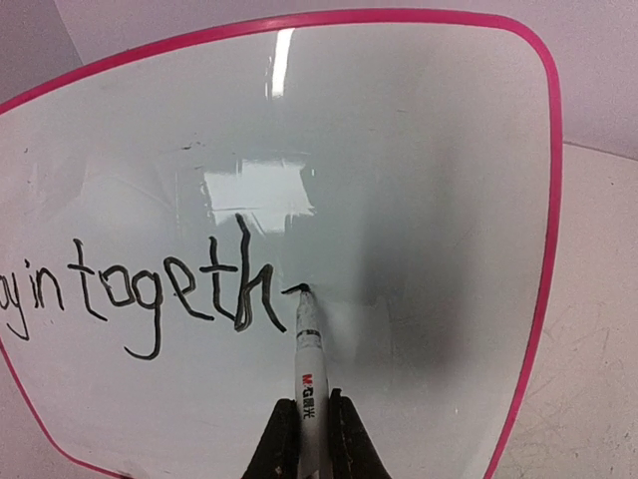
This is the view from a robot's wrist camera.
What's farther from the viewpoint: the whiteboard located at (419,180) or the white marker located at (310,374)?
My answer is the whiteboard.

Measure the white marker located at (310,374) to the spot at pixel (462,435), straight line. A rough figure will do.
My estimate is 12 cm.

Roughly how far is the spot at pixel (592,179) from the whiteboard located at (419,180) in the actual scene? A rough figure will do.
It comes to 41 cm.

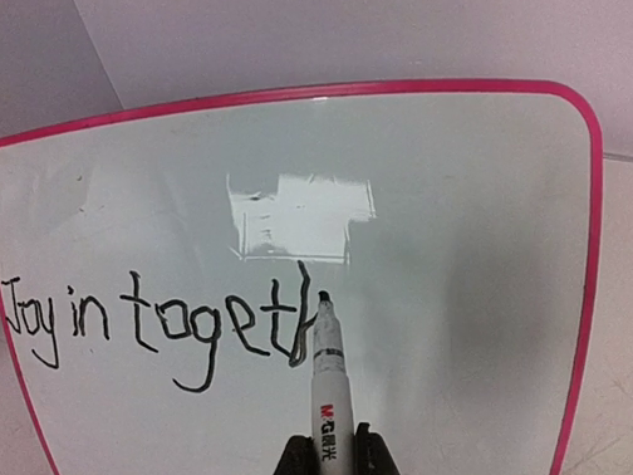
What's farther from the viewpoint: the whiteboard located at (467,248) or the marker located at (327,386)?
My answer is the whiteboard.

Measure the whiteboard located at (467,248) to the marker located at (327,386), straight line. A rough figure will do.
My estimate is 10 cm.

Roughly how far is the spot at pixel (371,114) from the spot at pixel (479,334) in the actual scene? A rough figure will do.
It comes to 11 cm.

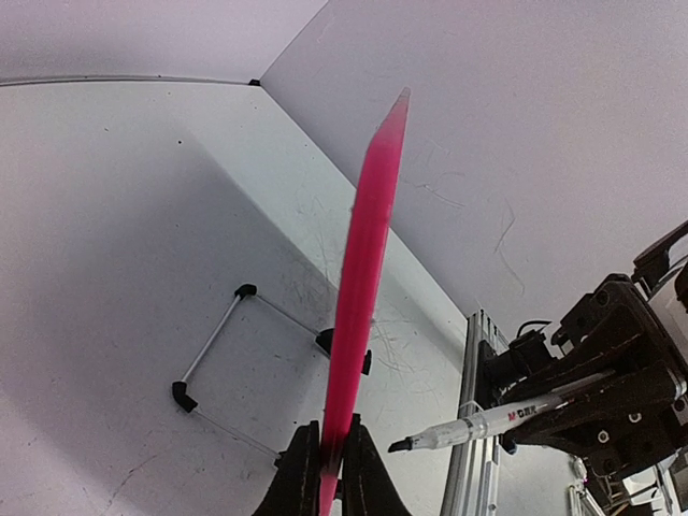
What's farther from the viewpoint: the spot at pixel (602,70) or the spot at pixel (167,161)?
My answer is the spot at pixel (602,70).

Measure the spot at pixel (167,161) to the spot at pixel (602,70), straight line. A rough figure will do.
My estimate is 79 cm.

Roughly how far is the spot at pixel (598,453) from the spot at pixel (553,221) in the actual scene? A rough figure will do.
It comes to 64 cm.

